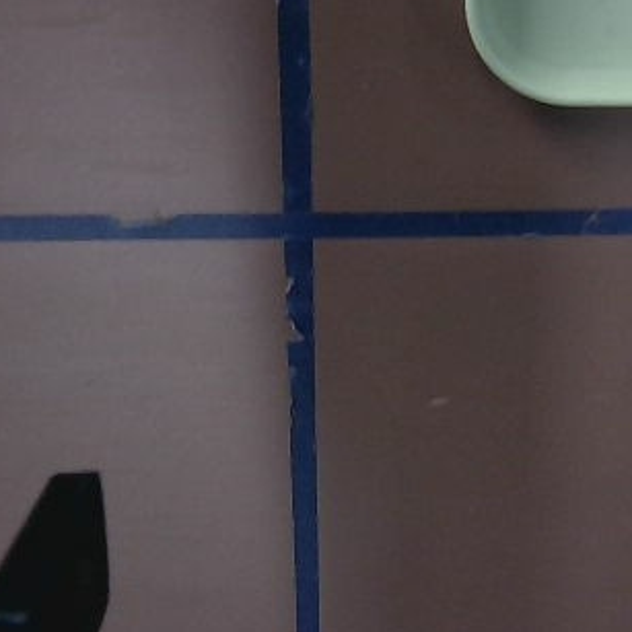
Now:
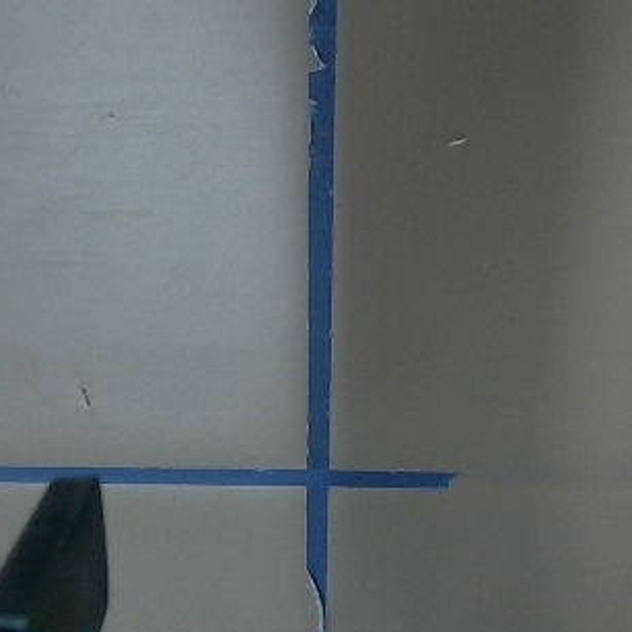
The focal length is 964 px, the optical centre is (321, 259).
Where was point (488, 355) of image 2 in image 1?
[476, 593]
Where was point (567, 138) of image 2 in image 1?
[547, 398]
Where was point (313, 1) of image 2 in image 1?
[290, 280]
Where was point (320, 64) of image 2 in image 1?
[298, 336]
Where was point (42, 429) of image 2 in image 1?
out of view
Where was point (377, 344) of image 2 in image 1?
[364, 585]
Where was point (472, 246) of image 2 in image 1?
[456, 495]
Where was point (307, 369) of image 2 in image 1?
[294, 608]
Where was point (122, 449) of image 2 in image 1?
out of view
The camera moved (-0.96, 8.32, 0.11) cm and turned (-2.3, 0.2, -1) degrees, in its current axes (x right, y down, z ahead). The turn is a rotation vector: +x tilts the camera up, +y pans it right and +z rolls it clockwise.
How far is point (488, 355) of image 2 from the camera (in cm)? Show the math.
Same point in image 1: (476, 593)
Lens distortion: small
Corrected for the turn = (476, 593) rotated by (2.3, -0.2, 1) degrees = (465, 553)
Shift in y = 553 - 355 = 198 px
Pixels from centre = 553 - 259 = 294 px
Depth = (focal length * move down - pixels from centre * move ahead) / shift = (964 * 8.32 - 294 * 0.11) / 198 = (8020.48 - 32.34) / 198 = 7988.14 / 198 = 40.3 cm
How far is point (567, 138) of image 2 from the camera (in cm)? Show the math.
Same point in image 1: (547, 398)
Lens distortion: small
Corrected for the turn = (547, 398) rotated by (2.3, -0.2, 1) degrees = (540, 362)
Shift in y = 362 - 138 = 224 px
Pixels from centre = 362 - 259 = 103 px
Depth = (focal length * move down - pixels from centre * move ahead) / shift = (964 * 8.32 - 103 * 0.11) / 224 = (8020.48 - 11.33) / 224 = 8009.15 / 224 = 35.8 cm
